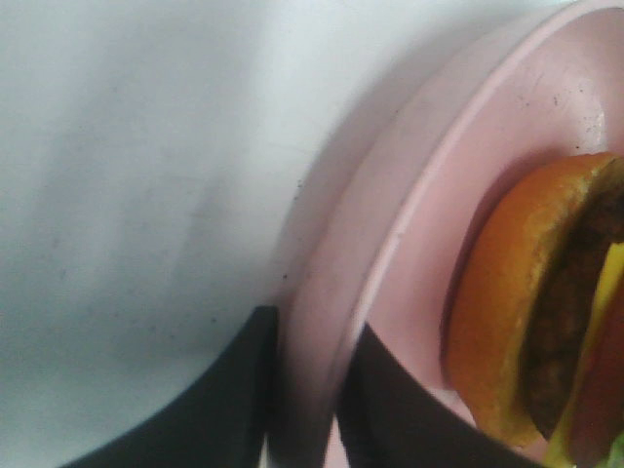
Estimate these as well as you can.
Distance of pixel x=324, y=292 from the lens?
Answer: 9.1 cm.
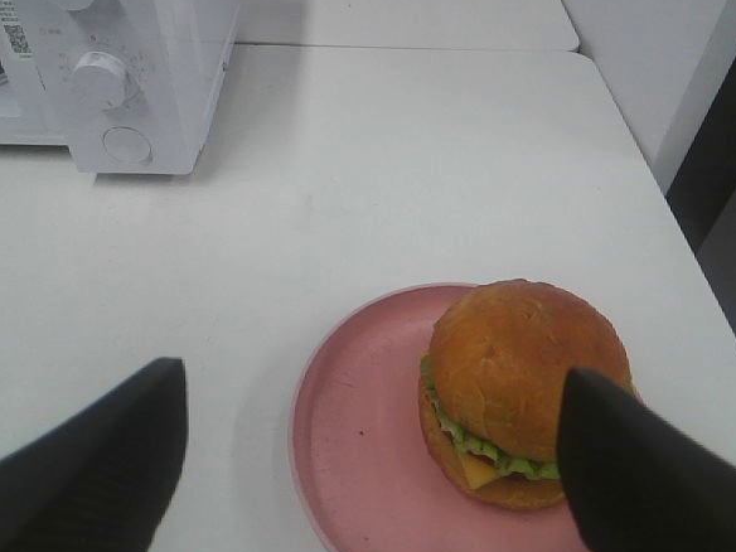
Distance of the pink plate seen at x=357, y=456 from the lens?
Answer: 37.1 cm.
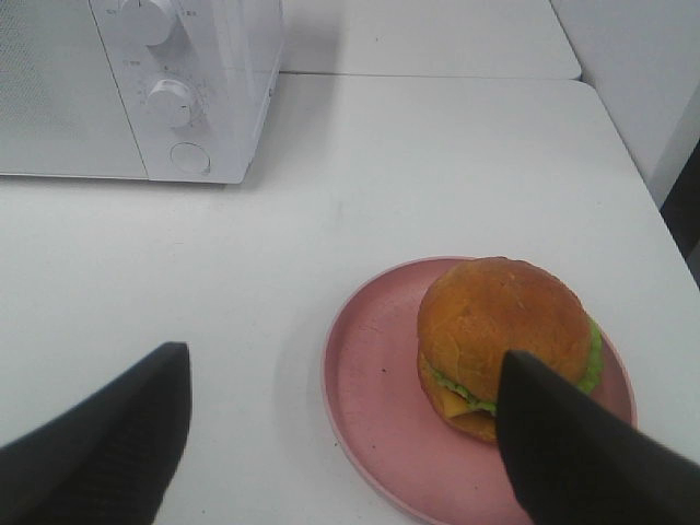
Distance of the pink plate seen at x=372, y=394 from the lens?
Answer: 38.1 cm.
